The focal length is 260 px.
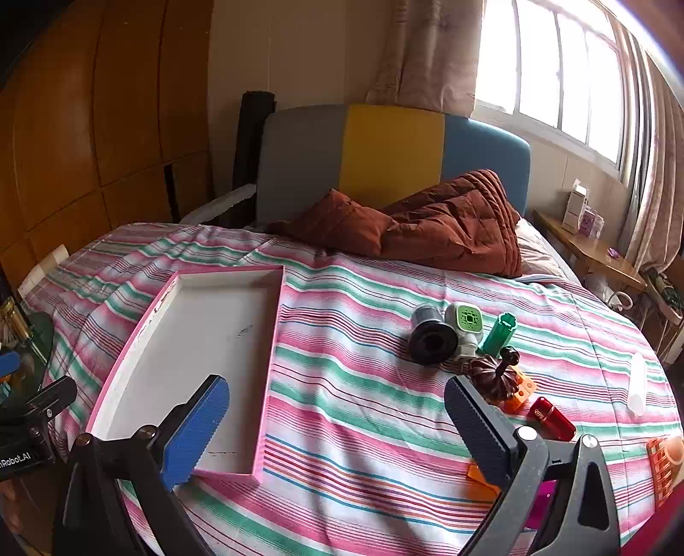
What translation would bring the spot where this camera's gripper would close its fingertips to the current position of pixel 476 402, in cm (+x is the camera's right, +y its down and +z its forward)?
(5.0, 0.2, -4.8)

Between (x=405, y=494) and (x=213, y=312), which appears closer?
(x=405, y=494)

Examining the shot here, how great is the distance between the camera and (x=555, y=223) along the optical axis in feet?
2.743

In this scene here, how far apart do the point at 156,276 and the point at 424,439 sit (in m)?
0.513

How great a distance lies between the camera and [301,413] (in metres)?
0.230

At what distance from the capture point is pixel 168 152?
960 mm

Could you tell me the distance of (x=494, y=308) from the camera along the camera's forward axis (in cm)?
37.8

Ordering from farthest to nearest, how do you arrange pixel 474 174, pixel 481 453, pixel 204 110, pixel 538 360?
pixel 204 110 → pixel 474 174 → pixel 538 360 → pixel 481 453

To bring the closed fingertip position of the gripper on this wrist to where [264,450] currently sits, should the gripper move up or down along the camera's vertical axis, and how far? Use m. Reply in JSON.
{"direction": "down", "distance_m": 0.094}

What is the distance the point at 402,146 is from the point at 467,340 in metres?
0.825

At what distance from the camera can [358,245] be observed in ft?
1.510

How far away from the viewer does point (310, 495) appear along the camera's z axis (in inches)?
6.47

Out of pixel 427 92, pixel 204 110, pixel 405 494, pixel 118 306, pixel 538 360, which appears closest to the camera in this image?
pixel 405 494

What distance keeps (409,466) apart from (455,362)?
149 millimetres

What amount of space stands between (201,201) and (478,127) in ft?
4.750

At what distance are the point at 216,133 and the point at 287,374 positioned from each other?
60.28 inches

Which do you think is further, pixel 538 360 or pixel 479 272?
pixel 479 272

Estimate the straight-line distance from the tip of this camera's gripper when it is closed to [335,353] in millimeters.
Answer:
157

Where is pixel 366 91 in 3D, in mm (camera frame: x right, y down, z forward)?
(141, -960, 933)

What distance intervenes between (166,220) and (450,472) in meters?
1.447

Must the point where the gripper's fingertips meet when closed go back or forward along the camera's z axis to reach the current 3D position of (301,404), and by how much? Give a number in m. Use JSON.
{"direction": "forward", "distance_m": 0.107}

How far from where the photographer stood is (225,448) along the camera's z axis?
191 mm

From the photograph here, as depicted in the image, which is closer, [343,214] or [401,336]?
[401,336]

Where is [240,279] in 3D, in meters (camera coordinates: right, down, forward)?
(-0.148, -0.030, 0.388)

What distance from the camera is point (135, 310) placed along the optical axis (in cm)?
34.3

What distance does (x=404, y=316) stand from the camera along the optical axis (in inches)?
14.00

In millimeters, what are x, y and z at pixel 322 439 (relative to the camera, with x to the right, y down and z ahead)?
(-12, 121, 204)
